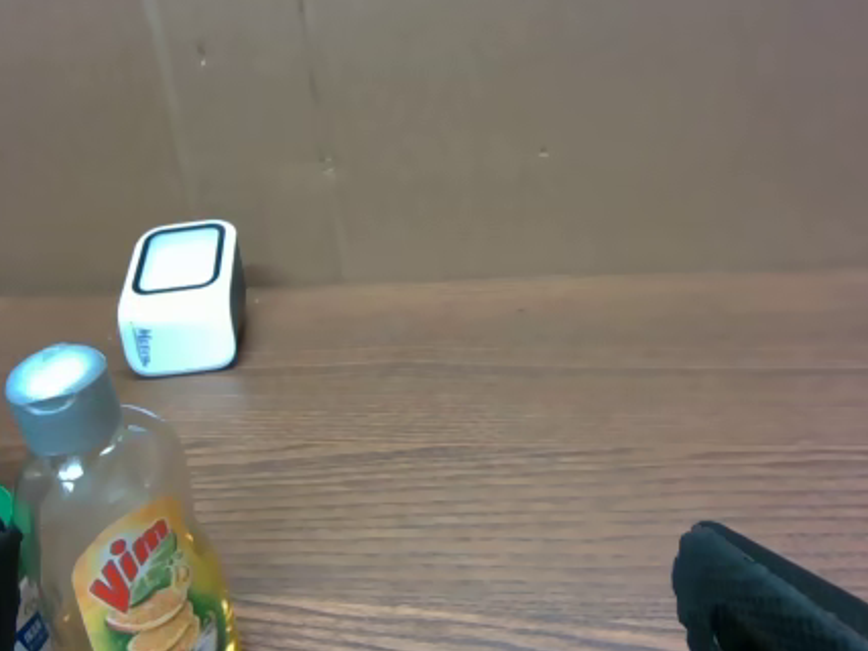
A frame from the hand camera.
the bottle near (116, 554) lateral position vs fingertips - 0.08 meters left
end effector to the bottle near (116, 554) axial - 0.09 meters
